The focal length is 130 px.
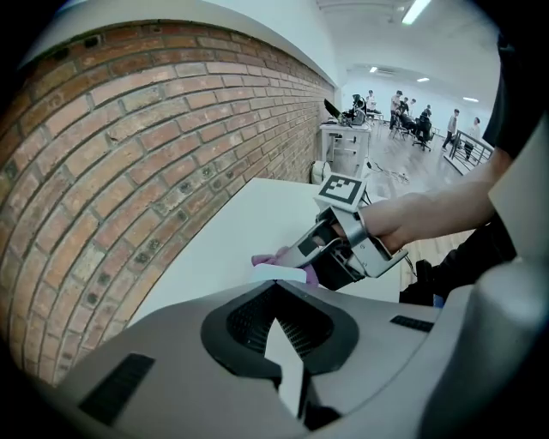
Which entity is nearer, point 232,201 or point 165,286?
point 165,286

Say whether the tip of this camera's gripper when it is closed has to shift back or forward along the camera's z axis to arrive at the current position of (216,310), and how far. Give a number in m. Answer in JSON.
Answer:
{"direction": "back", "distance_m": 0.052}

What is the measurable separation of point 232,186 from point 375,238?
20.71 inches

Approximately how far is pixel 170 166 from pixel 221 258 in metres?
0.309

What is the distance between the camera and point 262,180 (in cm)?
60.5

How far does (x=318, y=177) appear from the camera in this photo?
4.815ft

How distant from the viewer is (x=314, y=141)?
1434 mm

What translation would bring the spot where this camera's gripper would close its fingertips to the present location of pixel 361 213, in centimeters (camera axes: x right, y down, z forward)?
(10.7, -6.0, 4.3)

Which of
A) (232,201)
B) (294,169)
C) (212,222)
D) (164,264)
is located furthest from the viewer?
(294,169)

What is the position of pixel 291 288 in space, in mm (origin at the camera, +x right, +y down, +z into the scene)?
(13, 51, 88)

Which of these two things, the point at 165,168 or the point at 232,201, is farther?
the point at 232,201

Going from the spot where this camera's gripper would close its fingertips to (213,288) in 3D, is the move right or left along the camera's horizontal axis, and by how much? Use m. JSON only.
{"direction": "left", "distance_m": 0.168}

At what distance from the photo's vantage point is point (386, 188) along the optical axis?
1643 mm

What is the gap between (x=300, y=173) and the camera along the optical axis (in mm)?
1231

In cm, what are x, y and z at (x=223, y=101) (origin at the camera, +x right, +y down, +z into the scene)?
(-19.1, -44.3, 37.2)

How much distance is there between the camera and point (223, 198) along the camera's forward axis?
19.93 inches

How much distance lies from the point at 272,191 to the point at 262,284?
1.533 ft

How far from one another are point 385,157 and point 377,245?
3465 millimetres

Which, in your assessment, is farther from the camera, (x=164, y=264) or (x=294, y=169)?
(x=294, y=169)

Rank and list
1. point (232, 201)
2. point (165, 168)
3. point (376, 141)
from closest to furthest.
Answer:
point (165, 168), point (232, 201), point (376, 141)

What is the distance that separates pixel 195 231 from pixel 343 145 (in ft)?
11.973

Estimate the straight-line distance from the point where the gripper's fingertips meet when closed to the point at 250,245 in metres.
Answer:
0.281

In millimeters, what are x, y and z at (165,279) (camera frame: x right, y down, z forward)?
(-346, 192, 319)

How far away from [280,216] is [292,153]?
75.3cm

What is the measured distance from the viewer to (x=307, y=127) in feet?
3.791

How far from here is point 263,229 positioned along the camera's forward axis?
1.351 feet

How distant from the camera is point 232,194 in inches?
21.44
